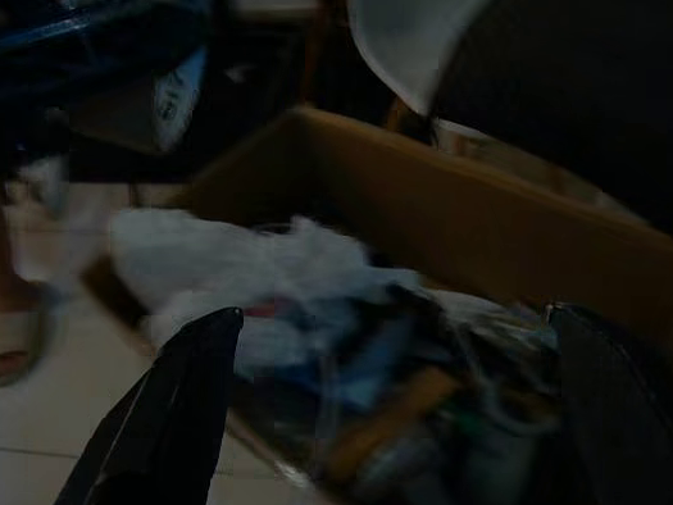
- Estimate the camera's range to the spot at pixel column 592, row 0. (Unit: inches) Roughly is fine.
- The spot at pixel column 592, row 0 sits about 18 in away.
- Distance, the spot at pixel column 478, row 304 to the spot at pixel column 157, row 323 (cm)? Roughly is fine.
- approx 31 cm
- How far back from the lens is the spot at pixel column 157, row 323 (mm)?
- The depth is 410 mm.
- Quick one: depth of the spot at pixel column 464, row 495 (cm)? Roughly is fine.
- Its depth is about 37 cm.
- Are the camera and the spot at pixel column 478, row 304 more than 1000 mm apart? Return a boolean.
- False
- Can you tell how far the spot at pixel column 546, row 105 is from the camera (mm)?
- It's about 479 mm away.
